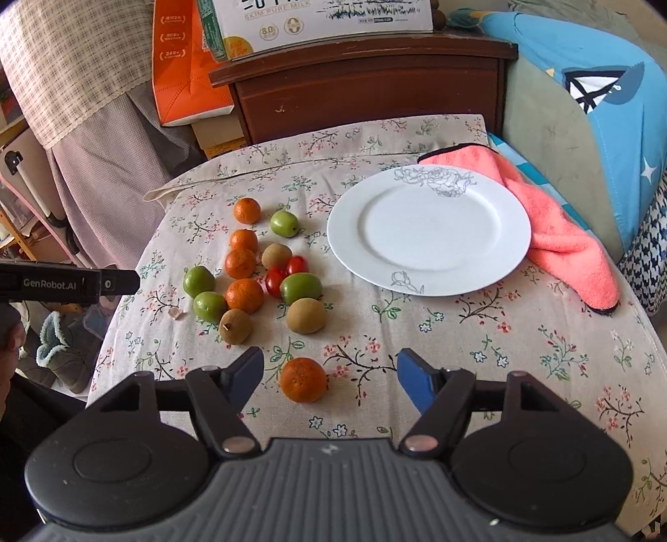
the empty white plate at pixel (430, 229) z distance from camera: 0.29 m
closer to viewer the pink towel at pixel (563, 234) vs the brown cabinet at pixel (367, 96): the pink towel
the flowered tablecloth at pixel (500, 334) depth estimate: 0.21 m
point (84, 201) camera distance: 0.51 m
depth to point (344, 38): 0.38 m
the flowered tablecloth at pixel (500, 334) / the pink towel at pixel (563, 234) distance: 0.12 m
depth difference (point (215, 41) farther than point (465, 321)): 0.16 m
